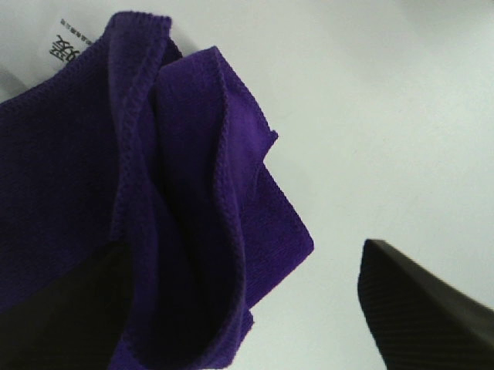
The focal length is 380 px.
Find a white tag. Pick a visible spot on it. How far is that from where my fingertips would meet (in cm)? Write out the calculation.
Where the fingertips would meet: pixel (245, 268), depth ≈ 12.1 cm
White tag: pixel (61, 48), depth ≈ 17.5 cm
Forward = object depth - fingertip depth = 17.5 - 12.1 = 5.4 cm
Right of the fingertips ≈ -8.4 cm
Down from the fingertips ≈ -8.6 cm
Total distance = sqrt(forward^2 + right^2 + down^2) = sqrt(5.4^2 + (-8.4)^2 + (-8.6)^2) = 13.2 cm
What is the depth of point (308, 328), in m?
0.226
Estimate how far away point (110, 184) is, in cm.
16.7
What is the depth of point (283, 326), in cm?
21.9
